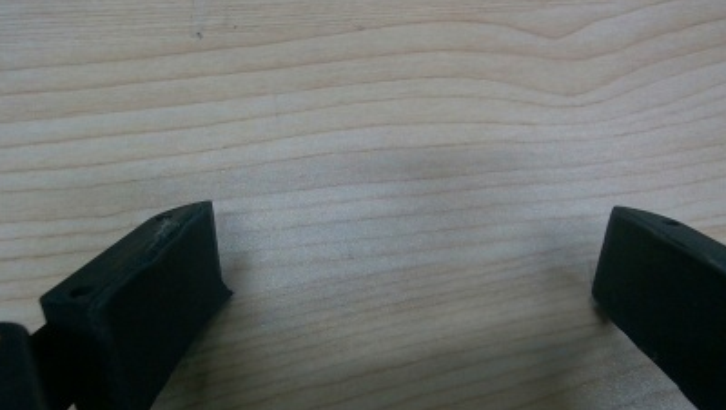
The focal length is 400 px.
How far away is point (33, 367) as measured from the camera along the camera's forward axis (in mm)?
51

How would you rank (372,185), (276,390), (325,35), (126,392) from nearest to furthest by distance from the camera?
(126,392)
(276,390)
(372,185)
(325,35)

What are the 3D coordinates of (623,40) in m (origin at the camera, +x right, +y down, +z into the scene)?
(0.089, -0.056, 0.132)

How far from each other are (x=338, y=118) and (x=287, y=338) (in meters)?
0.07

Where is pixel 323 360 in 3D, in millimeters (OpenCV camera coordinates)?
(-9, 36, 92)

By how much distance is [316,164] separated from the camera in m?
0.11

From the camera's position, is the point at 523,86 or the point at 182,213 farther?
the point at 523,86

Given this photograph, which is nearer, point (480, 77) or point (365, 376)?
point (365, 376)

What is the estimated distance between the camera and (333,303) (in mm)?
98

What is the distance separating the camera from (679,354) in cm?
6.4

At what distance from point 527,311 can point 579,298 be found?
0.01 m

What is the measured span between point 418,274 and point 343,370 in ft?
0.10

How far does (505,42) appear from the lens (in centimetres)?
13.3

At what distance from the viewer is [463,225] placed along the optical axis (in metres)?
0.10

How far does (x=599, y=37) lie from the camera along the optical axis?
0.13 meters

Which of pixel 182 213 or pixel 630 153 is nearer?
pixel 182 213

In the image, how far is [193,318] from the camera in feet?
0.25

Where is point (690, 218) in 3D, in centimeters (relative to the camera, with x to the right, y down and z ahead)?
(8.9, 0.4, 10.5)

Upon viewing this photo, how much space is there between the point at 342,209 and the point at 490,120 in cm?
5.3

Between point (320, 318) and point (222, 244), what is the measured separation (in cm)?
3.3

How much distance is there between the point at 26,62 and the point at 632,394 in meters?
0.20

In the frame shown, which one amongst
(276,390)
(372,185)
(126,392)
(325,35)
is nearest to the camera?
(126,392)

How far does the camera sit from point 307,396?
0.09m
